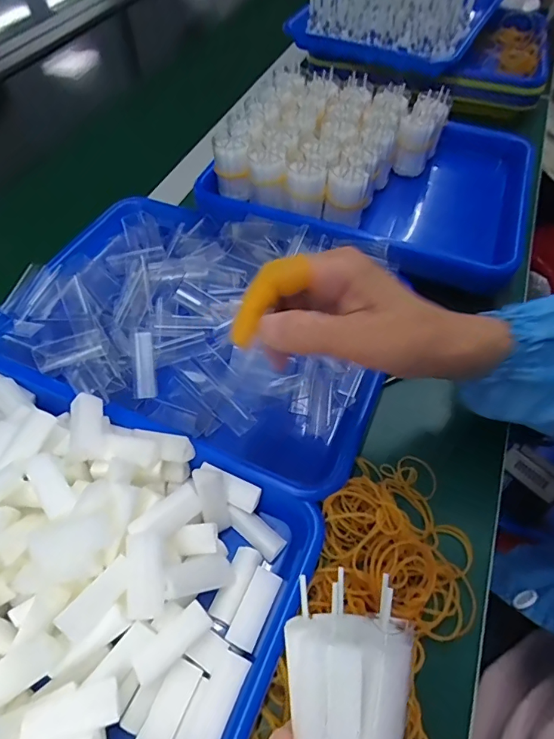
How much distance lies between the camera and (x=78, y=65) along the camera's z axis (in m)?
2.10

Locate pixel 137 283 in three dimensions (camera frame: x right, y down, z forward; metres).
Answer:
(-0.129, -0.080, 0.419)

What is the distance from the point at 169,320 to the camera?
1.318 ft

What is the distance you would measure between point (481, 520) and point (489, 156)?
445 millimetres

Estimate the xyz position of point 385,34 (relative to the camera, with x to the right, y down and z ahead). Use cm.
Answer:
(16.0, -49.3, 66.8)

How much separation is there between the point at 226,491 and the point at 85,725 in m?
0.14

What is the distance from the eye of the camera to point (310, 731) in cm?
16.6

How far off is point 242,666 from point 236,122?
490 mm

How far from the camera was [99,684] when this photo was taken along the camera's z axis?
0.24 meters

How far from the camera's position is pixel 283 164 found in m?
0.44

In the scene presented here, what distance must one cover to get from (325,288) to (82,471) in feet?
0.65

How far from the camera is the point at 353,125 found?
487 millimetres

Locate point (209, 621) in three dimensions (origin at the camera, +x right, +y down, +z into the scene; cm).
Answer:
(-4.0, 15.0, 27.1)

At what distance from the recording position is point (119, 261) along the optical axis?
17.14 inches

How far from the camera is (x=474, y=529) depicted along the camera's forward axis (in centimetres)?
36.3

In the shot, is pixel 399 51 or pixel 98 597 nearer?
pixel 98 597

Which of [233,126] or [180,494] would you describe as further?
[233,126]

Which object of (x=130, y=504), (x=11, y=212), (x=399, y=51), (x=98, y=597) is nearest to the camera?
(x=98, y=597)

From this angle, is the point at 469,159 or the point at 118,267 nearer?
the point at 118,267

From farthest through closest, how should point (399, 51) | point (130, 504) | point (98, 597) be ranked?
point (399, 51) > point (130, 504) > point (98, 597)

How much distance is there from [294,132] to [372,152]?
8.5 centimetres

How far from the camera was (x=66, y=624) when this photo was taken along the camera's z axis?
0.785 feet

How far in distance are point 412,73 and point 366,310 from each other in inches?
21.90
